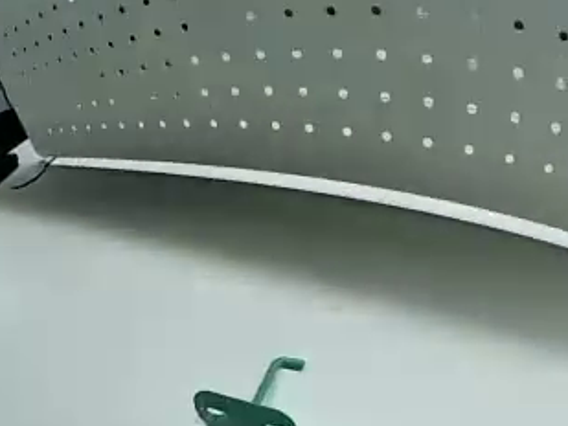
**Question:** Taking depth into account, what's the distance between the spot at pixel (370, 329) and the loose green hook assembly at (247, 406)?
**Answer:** 8 cm

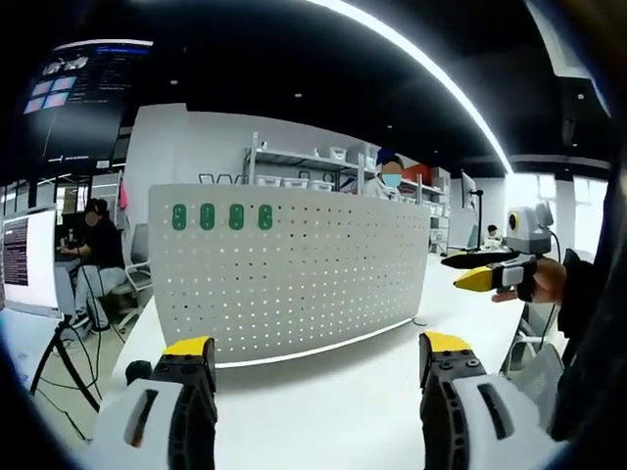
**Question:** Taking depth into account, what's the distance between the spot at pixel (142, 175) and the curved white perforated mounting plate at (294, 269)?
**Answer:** 272 cm

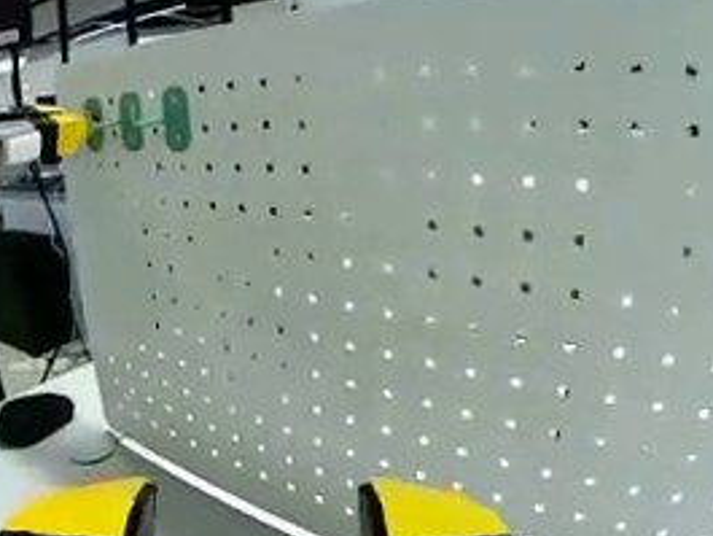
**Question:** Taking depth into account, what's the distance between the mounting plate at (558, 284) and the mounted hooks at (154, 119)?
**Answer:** 28 cm

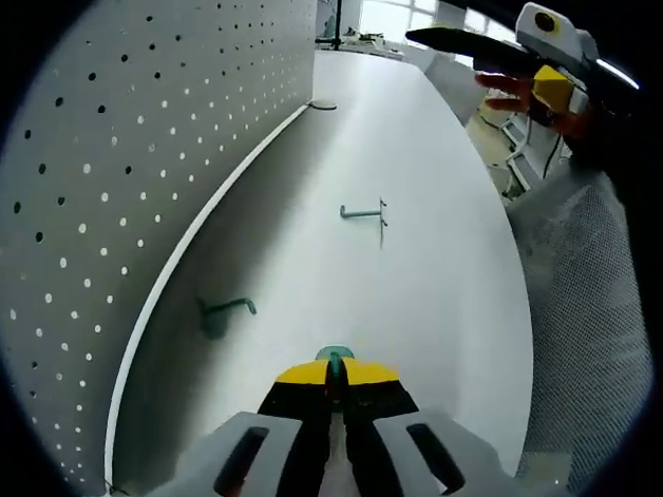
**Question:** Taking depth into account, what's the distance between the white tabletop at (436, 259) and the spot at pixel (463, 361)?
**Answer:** 10 cm

